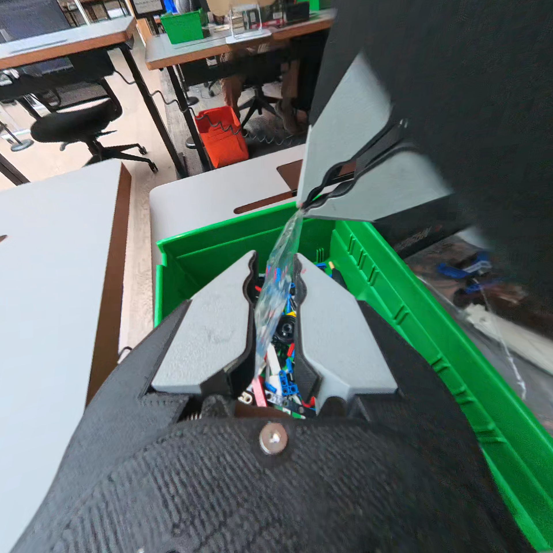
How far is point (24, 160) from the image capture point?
242.0 cm

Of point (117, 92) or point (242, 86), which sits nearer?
point (242, 86)

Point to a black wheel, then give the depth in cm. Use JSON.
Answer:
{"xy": [284, 327], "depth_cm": 26.8}

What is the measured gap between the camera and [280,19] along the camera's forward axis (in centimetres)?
126.0

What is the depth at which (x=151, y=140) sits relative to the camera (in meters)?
2.323

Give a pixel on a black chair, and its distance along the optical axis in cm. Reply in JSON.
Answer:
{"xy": [75, 125], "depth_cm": 153.1}

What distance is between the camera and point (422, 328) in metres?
0.186

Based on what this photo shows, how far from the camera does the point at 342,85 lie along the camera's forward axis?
3.56 inches

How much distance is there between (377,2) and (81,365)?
0.920 feet

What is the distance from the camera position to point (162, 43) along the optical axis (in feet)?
4.420

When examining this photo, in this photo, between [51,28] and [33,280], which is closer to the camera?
[33,280]

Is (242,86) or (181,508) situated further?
(242,86)

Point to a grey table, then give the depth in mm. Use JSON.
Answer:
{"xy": [209, 191], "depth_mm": 470}

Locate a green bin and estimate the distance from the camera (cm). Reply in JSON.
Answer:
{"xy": [419, 314], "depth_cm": 18.6}

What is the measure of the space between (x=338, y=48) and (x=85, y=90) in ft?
7.930

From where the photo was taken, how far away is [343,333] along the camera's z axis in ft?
0.262

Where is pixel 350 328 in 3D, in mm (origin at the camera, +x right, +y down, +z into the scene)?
(26, 18, 82)

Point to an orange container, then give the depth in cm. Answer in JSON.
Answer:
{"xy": [221, 137], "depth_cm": 167.9}

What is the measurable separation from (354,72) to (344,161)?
3.3 cm

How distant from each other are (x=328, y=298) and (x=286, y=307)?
0.647 feet

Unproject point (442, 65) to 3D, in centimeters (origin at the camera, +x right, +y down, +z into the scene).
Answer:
(3.8, -4.9, 5.4)

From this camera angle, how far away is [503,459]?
0.145m
